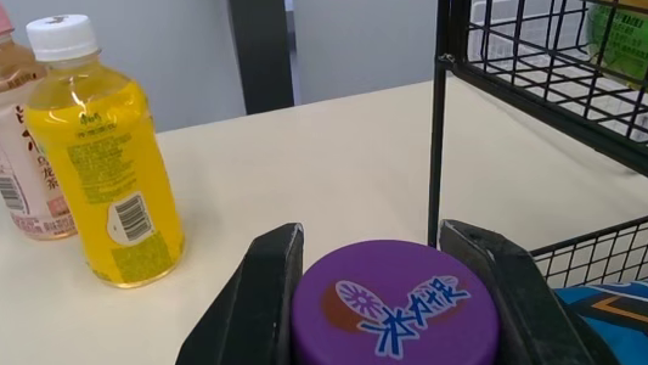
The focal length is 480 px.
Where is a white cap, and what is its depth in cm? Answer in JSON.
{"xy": [58, 38], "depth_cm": 23.0}
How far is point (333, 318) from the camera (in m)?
0.068
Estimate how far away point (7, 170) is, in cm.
30.7
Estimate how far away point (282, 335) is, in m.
0.062
